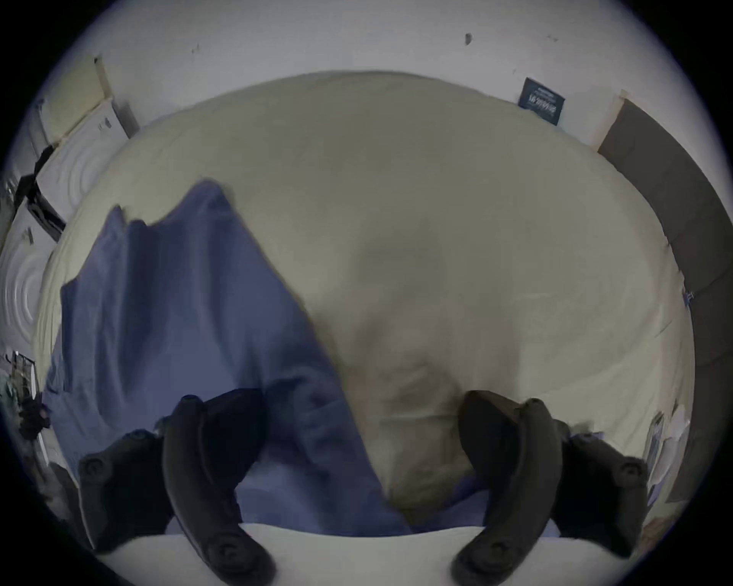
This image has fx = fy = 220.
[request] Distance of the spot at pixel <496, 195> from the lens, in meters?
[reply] about 0.149 m
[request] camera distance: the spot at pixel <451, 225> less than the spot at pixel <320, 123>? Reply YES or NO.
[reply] YES
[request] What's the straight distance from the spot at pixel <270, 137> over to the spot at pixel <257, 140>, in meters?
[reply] about 0.017 m
